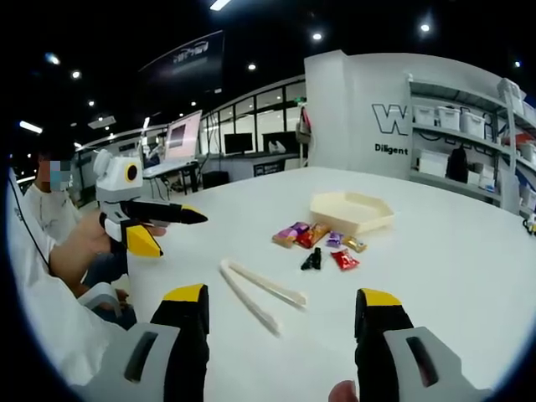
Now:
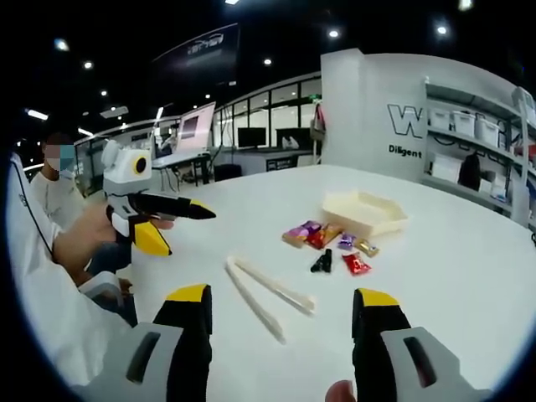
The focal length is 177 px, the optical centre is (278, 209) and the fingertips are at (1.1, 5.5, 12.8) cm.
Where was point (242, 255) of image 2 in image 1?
[235, 258]
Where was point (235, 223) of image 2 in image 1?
[226, 227]
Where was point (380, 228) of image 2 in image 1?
[367, 225]
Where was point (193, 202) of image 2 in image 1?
[185, 207]
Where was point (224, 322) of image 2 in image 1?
[220, 322]
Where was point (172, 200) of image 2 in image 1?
[163, 206]
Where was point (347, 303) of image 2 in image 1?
[343, 300]
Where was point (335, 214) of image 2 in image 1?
[322, 214]
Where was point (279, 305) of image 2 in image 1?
[273, 303]
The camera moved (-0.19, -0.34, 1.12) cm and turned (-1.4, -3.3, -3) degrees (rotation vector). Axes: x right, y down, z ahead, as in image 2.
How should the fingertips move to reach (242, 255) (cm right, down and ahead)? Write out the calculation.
Same point in image 1: (235, 258)
Lens distortion: small
With the camera's turn undone = (235, 258) rotated by (1.4, 3.3, 3) degrees = (244, 251)
Parallax in y = 251 − 255 = -4 px, too small to triangulate
Estimated depth ≈ 26.8 cm
Right of the camera ≈ -5.7 cm
Down from the camera ≈ 7.1 cm
Offset = (right, down, depth) − fingertips = (-5.7, 7.1, 26.8) − (1.1, 5.5, 12.8) = (-6.8, 1.6, 14.0) cm
Would closing now pinch that exact spot? no
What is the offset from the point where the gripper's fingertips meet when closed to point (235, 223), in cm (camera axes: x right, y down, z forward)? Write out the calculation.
Same point in image 1: (226, 227)
Lens distortion: small
With the camera's turn undone = (226, 227) rotated by (1.4, 3.3, 3) degrees = (236, 220)
Parallax in y = 220 − 223 = -3 px, too small to triangulate
Estimated depth ≈ 37.0 cm
Right of the camera ≈ -9.2 cm
Down from the camera ≈ 2.9 cm
Offset = (right, down, depth) − fingertips = (-9.2, 2.9, 37.0) − (1.1, 5.5, 12.8) = (-10.3, -2.6, 24.2) cm
Would closing now pinch that exact spot? no
